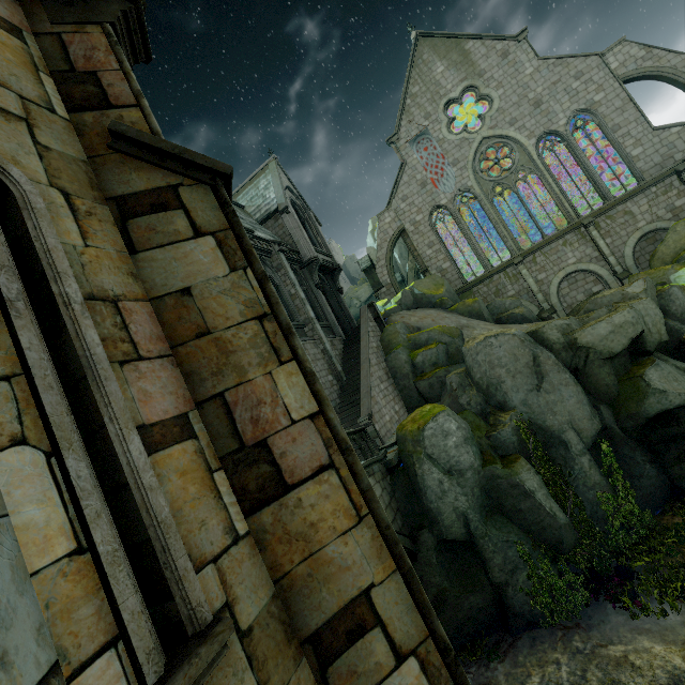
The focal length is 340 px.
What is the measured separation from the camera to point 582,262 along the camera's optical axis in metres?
24.4

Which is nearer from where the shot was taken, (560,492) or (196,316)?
(196,316)

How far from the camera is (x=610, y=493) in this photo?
11.4 metres

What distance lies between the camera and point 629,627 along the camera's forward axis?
359 inches

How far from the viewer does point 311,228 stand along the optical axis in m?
26.5

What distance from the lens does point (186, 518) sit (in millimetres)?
2098

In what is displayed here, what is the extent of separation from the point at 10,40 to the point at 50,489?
3.63 metres

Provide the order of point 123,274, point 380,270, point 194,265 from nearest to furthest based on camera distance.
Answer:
point 123,274 < point 194,265 < point 380,270

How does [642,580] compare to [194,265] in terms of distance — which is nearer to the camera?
[194,265]

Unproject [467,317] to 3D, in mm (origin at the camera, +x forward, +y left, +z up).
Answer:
(23234, -8459, 1706)

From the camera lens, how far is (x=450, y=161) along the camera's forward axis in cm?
2769

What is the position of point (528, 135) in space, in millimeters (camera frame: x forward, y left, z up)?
(25500, -13826, 15420)

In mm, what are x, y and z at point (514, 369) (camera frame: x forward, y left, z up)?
(12984, -6512, -1035)

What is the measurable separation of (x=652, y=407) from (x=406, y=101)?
28732 mm

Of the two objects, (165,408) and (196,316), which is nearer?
(165,408)

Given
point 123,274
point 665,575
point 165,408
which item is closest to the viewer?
point 165,408

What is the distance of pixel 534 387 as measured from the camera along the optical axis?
1277cm

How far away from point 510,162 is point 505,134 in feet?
56.4

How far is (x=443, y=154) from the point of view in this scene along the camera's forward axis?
27.8 m

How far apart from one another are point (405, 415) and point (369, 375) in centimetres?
350

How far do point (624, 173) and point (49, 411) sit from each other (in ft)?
121

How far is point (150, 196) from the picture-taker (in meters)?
2.93

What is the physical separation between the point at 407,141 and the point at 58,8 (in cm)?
3024
